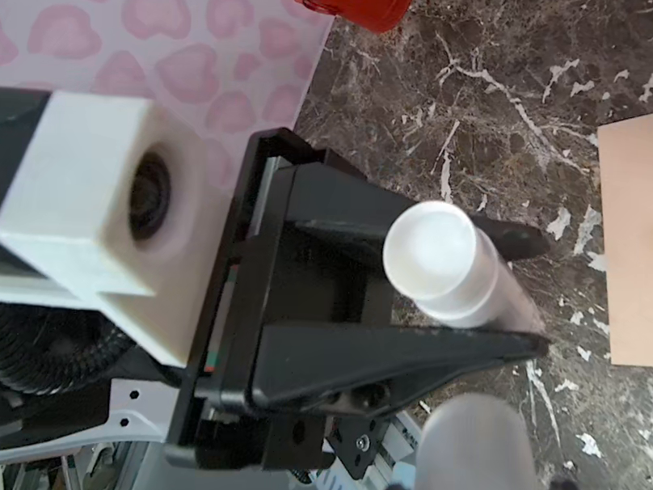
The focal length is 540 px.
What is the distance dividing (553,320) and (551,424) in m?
0.068

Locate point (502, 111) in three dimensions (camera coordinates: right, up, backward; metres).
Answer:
(0.152, 0.108, -0.448)

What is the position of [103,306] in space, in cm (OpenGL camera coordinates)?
(-4.7, -1.1, -14.5)

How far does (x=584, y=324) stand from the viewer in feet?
1.217

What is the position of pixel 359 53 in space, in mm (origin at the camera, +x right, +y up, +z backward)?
(38, 209, -626)

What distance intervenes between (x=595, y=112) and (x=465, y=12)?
18.3 cm

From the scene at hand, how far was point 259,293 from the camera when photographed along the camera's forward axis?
0.586ft

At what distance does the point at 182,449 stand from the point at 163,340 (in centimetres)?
3.0

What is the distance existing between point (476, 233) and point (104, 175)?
3.00 inches

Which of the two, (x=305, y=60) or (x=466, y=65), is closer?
(x=466, y=65)

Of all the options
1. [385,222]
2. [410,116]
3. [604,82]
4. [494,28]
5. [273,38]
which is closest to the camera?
[385,222]

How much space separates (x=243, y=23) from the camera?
2.368 ft

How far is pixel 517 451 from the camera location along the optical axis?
101mm

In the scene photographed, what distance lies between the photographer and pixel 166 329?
17.1 centimetres

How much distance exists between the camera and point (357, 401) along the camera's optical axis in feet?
0.635

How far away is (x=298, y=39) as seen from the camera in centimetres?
76.2

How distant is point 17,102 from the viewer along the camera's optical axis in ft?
0.403

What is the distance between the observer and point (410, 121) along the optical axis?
543 millimetres

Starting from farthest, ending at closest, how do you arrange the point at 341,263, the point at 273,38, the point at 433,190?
the point at 273,38 → the point at 433,190 → the point at 341,263

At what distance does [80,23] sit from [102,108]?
610 millimetres

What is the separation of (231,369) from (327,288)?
0.128 ft

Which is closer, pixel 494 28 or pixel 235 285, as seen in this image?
pixel 235 285

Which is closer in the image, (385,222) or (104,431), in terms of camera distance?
(385,222)
